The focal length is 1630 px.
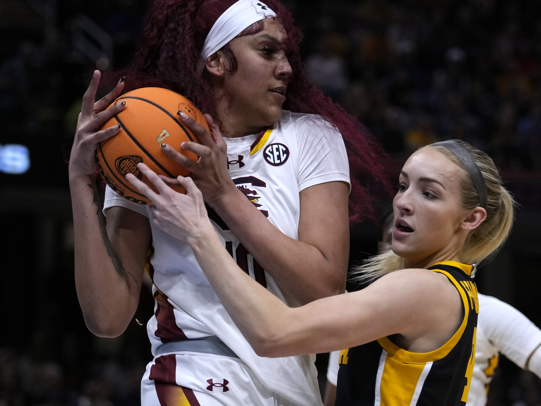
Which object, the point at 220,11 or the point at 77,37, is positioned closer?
the point at 220,11

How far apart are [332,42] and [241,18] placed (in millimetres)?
20175

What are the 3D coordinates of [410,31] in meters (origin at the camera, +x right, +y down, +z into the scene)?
(2.30, -2.83, 26.93)

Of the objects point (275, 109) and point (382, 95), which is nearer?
point (275, 109)

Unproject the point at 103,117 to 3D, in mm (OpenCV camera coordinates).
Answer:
(-466, -239, 4562)

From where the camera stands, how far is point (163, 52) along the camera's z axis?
4957mm

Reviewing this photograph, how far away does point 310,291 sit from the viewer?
4.49 meters

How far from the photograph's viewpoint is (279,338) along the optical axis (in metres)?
4.08

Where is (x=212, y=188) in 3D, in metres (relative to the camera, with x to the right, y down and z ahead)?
(-0.16, -0.04, 4.42)

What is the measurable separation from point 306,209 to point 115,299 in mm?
643

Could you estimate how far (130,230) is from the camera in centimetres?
494

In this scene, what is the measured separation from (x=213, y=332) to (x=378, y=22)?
23.3 m

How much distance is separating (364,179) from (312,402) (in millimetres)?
1760

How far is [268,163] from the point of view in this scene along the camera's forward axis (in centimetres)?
486

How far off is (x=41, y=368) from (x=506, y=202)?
14.6 m

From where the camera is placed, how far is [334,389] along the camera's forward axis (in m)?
6.34

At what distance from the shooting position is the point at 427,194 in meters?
4.64

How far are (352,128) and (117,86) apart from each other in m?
0.88

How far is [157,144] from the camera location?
4.40 meters

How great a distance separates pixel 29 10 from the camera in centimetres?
2538

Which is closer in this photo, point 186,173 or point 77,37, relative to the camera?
point 186,173
